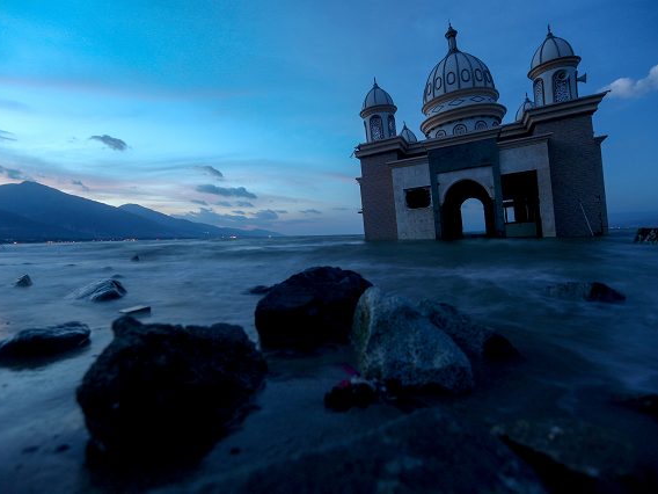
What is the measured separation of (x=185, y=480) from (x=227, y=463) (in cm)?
19

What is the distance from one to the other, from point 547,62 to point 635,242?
1317 cm

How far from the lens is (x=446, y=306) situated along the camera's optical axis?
11.0 ft

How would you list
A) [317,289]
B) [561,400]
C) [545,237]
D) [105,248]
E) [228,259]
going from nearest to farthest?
[561,400], [317,289], [228,259], [545,237], [105,248]

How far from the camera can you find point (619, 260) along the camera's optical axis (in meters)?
7.89

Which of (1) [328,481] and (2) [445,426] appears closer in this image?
(1) [328,481]

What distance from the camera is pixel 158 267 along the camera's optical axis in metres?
10.9

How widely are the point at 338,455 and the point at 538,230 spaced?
20632 millimetres

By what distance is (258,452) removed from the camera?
1.58 meters

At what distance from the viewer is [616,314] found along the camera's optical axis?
3.97 metres

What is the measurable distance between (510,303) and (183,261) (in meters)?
12.0

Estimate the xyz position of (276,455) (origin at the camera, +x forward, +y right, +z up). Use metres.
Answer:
(1.55, -0.26, -1.02)

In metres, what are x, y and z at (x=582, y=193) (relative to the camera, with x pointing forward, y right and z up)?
(15.89, 12.49, 2.65)

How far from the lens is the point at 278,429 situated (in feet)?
5.84

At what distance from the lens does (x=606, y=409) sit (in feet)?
6.52

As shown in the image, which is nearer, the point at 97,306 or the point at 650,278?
the point at 97,306

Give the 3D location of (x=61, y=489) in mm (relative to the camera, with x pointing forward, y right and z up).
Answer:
(1338, -1151, -1045)

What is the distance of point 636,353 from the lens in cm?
288

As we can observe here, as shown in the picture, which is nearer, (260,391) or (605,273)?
(260,391)

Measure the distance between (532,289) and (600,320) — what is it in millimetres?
1819

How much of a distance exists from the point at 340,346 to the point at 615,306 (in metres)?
3.90

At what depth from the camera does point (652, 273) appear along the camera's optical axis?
6.37m

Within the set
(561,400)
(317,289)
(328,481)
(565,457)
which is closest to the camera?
(328,481)
